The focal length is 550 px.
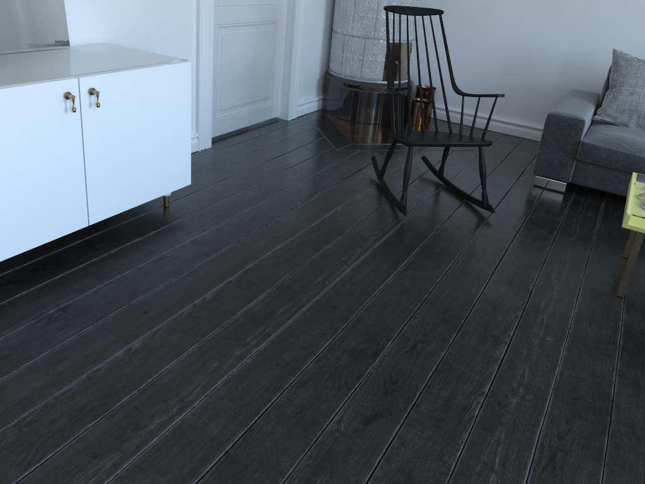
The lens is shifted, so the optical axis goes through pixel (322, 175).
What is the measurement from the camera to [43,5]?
2416 mm

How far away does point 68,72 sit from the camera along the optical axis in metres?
7.66

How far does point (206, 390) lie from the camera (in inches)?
64.8

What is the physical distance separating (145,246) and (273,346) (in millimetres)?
844

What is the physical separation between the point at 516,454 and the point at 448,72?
3.69 m

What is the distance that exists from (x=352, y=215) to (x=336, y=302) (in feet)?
2.63

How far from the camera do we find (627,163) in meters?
3.18

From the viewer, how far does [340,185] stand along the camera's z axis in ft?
10.7

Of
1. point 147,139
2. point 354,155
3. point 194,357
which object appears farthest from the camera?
point 354,155

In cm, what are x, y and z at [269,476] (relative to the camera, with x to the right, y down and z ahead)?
(-13, 75, 139)

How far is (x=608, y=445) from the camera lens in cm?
158

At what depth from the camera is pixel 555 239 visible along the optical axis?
283cm

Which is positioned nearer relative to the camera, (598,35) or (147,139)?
(147,139)

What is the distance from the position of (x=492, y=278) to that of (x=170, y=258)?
138 centimetres

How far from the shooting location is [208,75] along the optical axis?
3.48 metres

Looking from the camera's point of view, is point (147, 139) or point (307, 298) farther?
point (147, 139)

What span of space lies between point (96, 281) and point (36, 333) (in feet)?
1.09

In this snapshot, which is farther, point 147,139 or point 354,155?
point 354,155

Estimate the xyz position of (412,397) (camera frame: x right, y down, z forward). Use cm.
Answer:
(28, 68, 170)

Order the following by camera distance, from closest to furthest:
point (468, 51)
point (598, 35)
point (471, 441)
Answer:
point (471, 441)
point (598, 35)
point (468, 51)

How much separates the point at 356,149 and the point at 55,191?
7.24 feet

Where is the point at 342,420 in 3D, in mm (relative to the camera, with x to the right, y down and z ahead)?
(58, 699, 1584)

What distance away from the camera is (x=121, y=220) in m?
2.60
